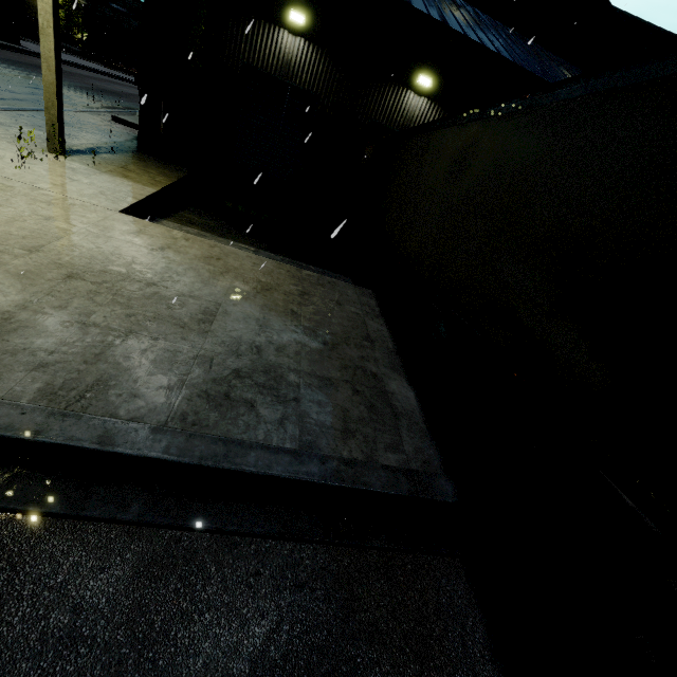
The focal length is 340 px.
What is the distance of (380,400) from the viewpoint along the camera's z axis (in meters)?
4.51

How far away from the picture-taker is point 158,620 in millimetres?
2174

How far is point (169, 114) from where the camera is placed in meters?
12.8

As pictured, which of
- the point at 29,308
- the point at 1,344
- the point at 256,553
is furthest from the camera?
the point at 29,308

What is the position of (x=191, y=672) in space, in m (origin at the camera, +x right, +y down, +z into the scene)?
(-0.88, 2.01, 2.04)

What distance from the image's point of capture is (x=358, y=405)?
14.0 feet

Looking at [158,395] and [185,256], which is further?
[185,256]

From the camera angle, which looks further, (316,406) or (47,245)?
(47,245)

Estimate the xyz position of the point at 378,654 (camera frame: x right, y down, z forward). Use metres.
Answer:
(0.28, 2.27, 2.43)

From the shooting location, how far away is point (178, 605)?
2270 mm

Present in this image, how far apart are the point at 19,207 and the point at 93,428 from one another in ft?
16.3

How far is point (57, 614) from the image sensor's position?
2.04 metres

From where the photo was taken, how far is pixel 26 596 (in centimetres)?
206

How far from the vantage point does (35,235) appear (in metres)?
4.92

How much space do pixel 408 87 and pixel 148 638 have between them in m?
16.3

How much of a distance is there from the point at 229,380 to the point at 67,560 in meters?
1.95

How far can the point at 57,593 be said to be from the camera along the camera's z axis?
2115mm

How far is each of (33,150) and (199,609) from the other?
406 inches

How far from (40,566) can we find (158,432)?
3.51 ft

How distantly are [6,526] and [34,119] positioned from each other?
1309 cm

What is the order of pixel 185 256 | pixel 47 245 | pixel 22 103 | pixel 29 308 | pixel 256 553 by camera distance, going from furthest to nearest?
1. pixel 22 103
2. pixel 185 256
3. pixel 47 245
4. pixel 29 308
5. pixel 256 553

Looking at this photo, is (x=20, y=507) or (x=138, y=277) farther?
(x=138, y=277)

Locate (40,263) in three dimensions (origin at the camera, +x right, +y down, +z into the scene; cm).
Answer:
(-387, -97, 440)
